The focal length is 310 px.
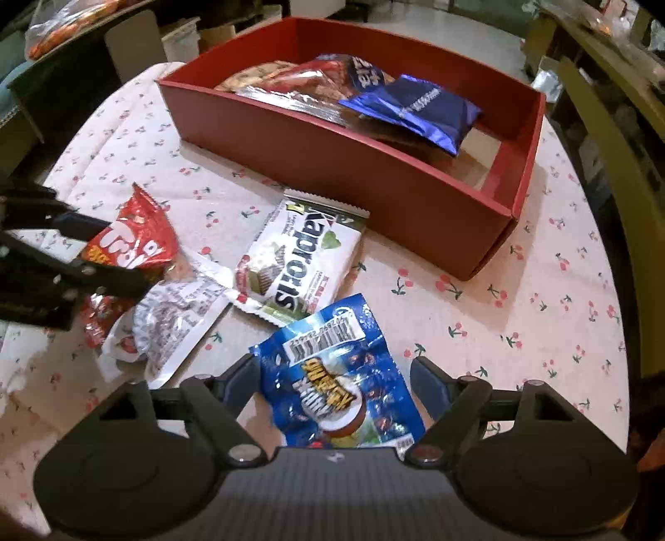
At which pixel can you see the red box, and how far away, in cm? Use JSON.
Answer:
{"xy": [333, 167], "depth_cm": 17.1}

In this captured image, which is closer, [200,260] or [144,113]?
[200,260]

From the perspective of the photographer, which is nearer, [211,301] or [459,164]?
[211,301]

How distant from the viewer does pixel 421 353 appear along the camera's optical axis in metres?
0.167

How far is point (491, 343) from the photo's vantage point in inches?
6.65

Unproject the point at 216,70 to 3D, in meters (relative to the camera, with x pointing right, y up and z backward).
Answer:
(-0.115, 0.211, -0.227)

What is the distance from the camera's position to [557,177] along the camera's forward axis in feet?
0.778

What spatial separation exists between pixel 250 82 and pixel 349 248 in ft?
0.541

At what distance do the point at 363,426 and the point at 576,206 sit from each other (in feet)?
0.907

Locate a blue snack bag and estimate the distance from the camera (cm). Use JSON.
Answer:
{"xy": [337, 375], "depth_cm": 13.4}

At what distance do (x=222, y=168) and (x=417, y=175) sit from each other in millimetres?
165

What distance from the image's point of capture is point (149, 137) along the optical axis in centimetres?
25.5

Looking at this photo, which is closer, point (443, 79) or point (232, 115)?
point (232, 115)

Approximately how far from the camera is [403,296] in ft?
0.596

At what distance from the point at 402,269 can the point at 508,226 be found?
7.3 centimetres

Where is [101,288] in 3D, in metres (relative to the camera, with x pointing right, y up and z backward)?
(-0.125, 0.000, -0.131)

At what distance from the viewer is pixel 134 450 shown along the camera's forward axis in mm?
48

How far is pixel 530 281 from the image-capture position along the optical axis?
187mm

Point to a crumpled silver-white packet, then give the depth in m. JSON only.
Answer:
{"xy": [175, 321], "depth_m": 0.168}

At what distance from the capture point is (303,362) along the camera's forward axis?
13.7 centimetres
